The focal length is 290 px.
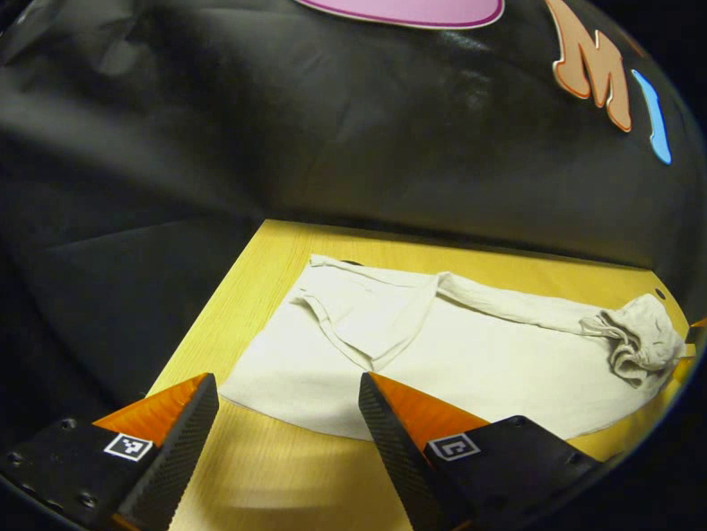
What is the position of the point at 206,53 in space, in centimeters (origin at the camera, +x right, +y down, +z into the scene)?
(-4.7, -8.7, 6.6)

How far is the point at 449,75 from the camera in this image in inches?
3.11

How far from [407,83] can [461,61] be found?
0.025 m

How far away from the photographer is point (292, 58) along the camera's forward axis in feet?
0.242

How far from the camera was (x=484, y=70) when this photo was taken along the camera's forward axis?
0.076 metres

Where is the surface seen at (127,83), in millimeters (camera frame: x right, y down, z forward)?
(-82, -81, 62)

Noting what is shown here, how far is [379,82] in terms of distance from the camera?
0.270 feet

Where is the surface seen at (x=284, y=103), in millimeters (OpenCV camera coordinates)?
(-22, -67, 87)

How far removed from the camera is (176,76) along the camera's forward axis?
0.227ft

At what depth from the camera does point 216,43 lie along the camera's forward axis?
0.209ft

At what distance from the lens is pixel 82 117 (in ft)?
0.198

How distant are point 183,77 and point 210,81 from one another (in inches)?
0.45

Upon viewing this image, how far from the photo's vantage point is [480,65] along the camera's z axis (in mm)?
74

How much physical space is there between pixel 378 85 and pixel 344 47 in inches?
0.80

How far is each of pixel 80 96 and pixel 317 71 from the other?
99 millimetres

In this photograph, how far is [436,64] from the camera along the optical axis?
0.076 meters

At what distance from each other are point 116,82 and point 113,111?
0.015 m

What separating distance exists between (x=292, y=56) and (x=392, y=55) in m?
0.035
